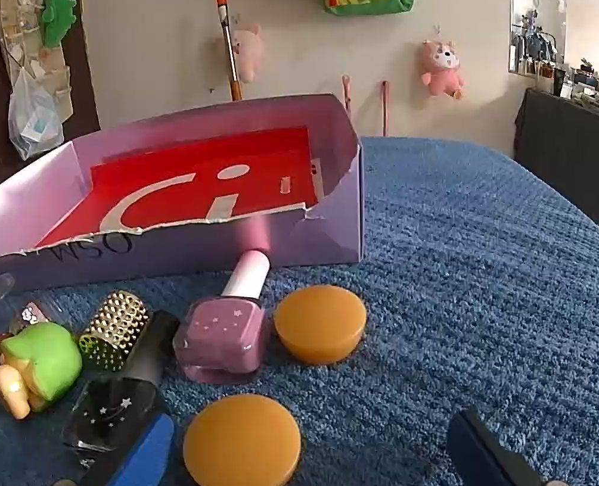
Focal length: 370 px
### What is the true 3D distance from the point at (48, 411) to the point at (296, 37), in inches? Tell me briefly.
The distance from the point at (48, 411) to the point at (296, 37) is 56.0 in.

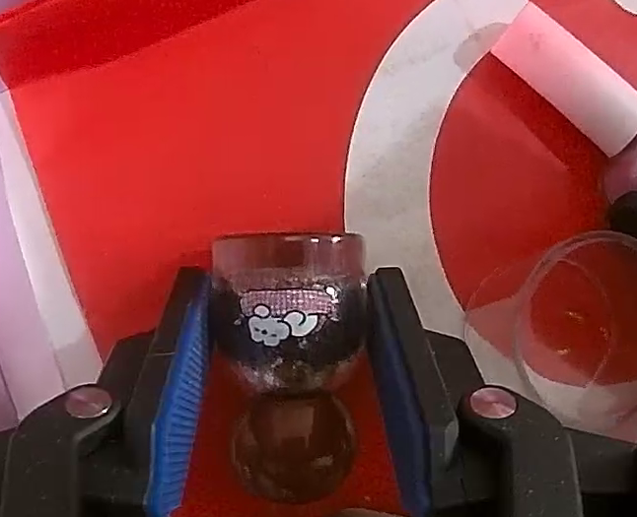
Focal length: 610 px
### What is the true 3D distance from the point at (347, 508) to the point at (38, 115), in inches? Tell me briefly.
The distance from the point at (347, 508) to the point at (38, 115) is 4.6 in.

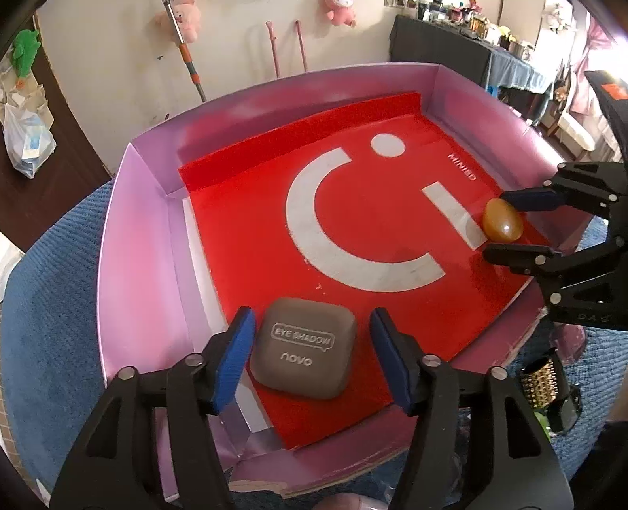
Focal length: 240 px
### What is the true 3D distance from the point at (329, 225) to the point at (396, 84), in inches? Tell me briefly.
The distance from the point at (329, 225) to the point at (396, 84) is 6.7 in.

